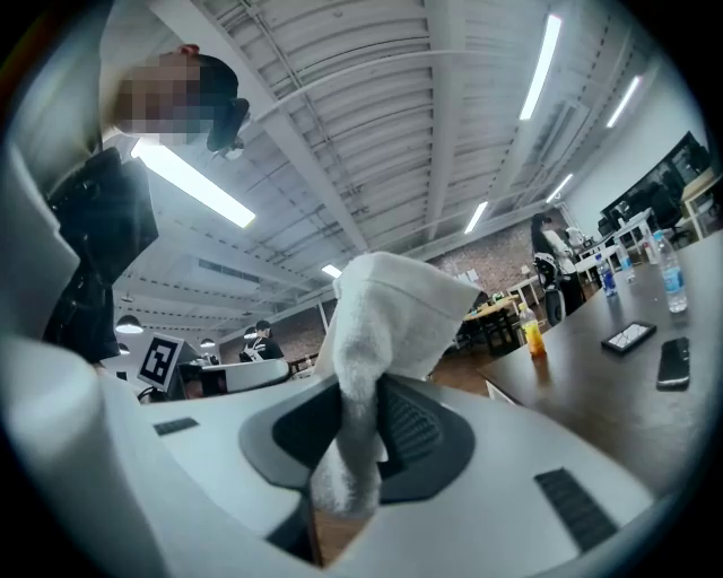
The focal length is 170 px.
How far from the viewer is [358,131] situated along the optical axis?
151.1 centimetres

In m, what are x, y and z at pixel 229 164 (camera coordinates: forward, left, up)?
(1.283, 1.395, 1.292)

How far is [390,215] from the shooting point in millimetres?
3255

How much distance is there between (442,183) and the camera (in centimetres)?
230.3

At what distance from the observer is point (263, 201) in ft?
6.36

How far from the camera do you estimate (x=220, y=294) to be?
3.67 metres

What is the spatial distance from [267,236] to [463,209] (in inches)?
175.08

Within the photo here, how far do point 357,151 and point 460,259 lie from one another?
4089 millimetres

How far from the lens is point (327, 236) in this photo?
10.602 ft

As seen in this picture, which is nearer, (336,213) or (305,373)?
(336,213)

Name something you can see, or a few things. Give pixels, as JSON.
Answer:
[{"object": "cloth", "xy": [379, 326]}]

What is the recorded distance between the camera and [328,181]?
1.72 metres

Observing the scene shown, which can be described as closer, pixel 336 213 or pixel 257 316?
pixel 336 213

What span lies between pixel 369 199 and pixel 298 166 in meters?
1.50

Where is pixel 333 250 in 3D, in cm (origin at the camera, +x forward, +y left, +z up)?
(379.5, 65.4, 83.7)

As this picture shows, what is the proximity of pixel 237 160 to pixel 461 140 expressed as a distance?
9.781 feet

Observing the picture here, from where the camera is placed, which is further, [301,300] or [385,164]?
[301,300]

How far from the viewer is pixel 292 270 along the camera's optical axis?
400.9 centimetres
